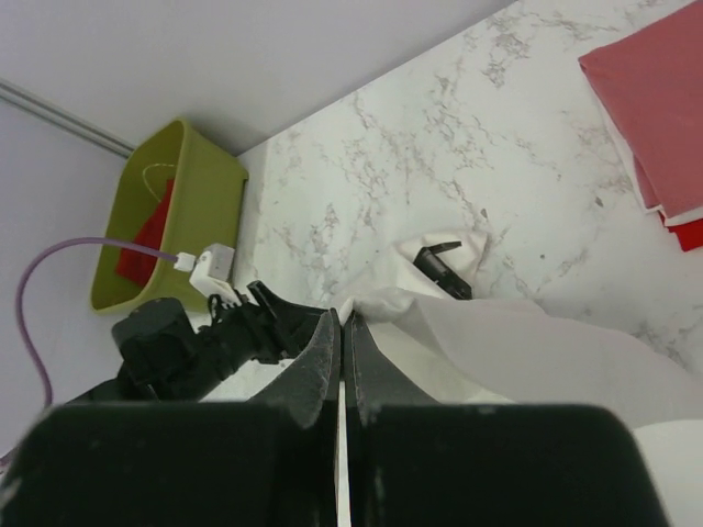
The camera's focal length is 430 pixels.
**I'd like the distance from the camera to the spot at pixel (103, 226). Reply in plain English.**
The image puts the spot at pixel (103, 226) at a depth of 90.9 cm.

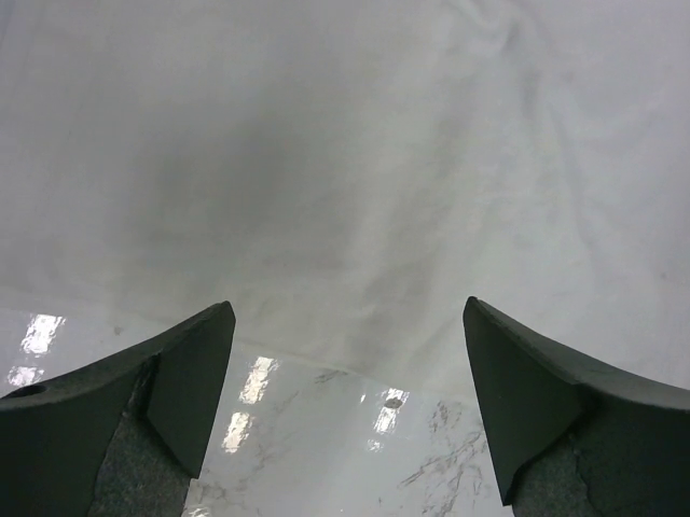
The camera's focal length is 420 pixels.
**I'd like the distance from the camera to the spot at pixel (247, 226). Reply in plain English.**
The image puts the spot at pixel (247, 226) at a depth of 18.9 cm.

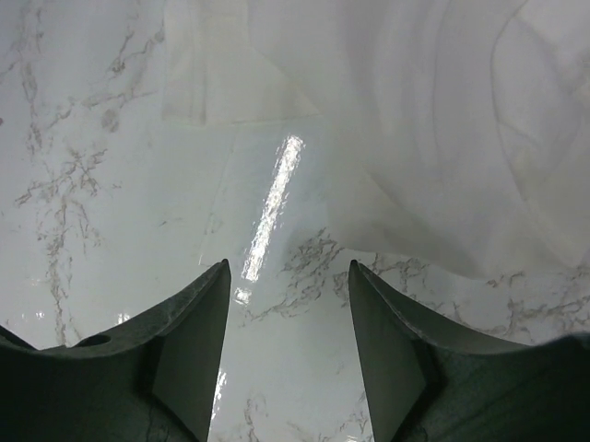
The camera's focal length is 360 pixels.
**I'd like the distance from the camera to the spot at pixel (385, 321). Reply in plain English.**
The image puts the spot at pixel (385, 321) at a depth of 9.3 cm.

